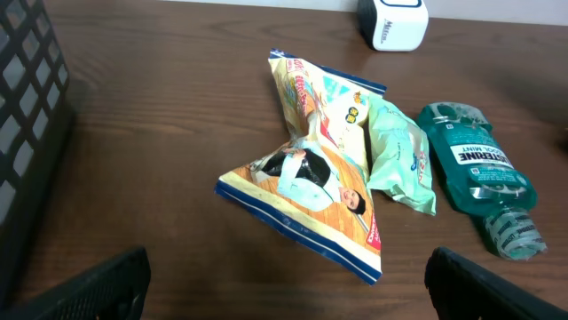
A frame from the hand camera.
What lateral offset separates the chip bag at pixel (310, 178) from the gripper's fingertips? Report lengths in centimetres. Use a full sentence. -> In the left-right direction, the chip bag at pixel (310, 178) is displaced from the claw by 1.7 centimetres right.
what is distance of the chip bag at pixel (310, 178) to the camera
Report lengths in centimetres. Use a full sentence. -> The camera is separated from the chip bag at pixel (310, 178) by 19.4 centimetres.
